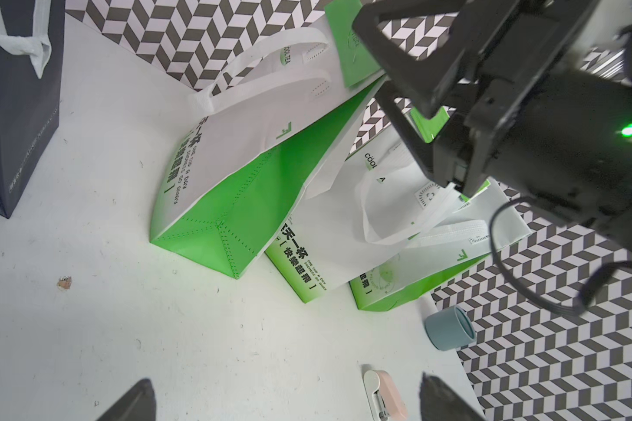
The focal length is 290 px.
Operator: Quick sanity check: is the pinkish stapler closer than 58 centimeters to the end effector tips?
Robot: yes
